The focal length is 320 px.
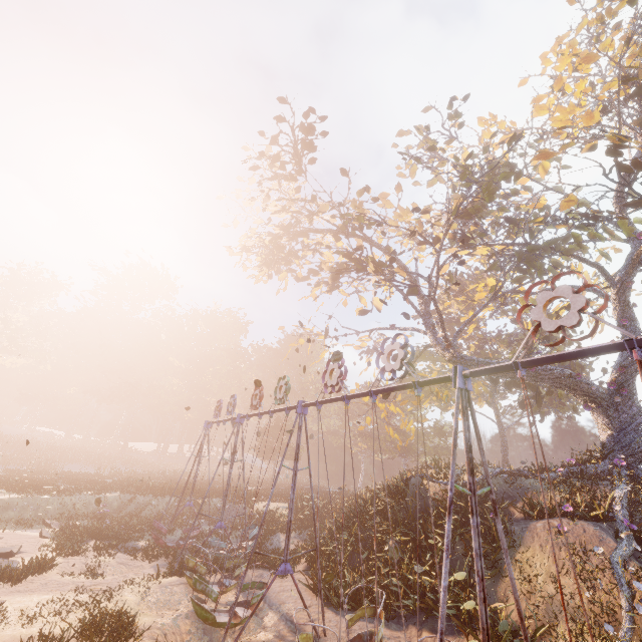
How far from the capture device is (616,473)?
14070 mm

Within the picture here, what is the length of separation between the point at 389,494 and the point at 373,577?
4.24 meters

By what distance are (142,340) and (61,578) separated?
6527 centimetres

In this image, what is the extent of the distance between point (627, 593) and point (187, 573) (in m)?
12.9

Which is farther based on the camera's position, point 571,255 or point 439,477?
point 571,255

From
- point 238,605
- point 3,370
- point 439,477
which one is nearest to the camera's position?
point 238,605

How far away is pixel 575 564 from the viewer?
9.64m

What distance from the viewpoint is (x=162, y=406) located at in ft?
221

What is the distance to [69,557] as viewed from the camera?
13133mm

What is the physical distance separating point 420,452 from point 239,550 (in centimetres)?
3907

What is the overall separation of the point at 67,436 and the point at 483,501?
253ft

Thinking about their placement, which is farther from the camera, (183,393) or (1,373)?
(1,373)

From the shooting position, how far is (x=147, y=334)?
209 feet

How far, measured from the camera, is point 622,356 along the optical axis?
16328 millimetres

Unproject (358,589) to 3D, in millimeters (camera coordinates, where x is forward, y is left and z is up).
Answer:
(11617, -1361, -9711)

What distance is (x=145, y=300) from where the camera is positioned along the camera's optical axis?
70500 millimetres

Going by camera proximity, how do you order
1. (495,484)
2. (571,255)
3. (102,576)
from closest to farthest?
(102,576), (495,484), (571,255)

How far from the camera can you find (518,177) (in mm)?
14398

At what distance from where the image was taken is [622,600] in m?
7.75

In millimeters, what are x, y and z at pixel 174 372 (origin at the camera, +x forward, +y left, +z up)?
(66312, 30359, -10672)

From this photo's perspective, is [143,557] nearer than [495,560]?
No

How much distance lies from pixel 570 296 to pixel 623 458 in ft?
50.7

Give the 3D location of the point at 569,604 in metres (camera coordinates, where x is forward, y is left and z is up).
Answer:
(8.75, -6.77, -7.72)
